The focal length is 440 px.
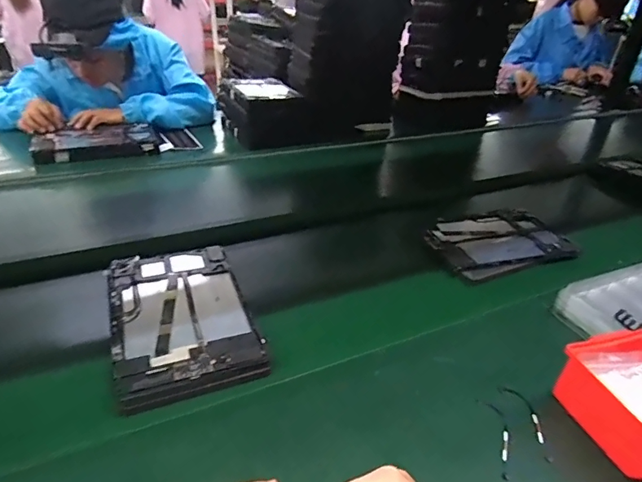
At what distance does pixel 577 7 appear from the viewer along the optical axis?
5.610 feet

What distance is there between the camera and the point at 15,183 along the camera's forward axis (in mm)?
893

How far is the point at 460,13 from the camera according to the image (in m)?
1.154

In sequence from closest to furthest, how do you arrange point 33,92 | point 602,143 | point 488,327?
point 488,327, point 33,92, point 602,143

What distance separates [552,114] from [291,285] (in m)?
1.238

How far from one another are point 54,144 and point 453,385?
97.0cm

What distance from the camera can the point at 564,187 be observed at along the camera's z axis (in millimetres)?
1101

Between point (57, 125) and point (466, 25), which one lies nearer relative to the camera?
point (57, 125)

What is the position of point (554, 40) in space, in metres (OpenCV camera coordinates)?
(0.944, -0.807, 1.794)

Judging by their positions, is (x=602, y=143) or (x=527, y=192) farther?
(x=602, y=143)

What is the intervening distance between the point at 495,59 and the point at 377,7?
0.388 m

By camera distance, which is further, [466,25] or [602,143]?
[602,143]

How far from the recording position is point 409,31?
48.15 inches

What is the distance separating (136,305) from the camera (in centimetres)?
54.4

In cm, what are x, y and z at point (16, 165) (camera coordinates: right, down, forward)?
(-77.3, -19.1, 112.7)

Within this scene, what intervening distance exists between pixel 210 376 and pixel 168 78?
0.959 metres

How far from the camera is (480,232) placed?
74.7 cm

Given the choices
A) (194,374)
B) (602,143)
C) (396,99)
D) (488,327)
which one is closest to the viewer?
(194,374)

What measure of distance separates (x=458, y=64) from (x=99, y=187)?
985 mm

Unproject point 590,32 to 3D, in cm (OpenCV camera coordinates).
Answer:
(105.3, -81.5, 173.8)

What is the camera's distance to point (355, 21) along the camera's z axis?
1.092 m

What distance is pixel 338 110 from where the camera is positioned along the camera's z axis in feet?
3.879

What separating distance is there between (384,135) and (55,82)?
34.69 inches
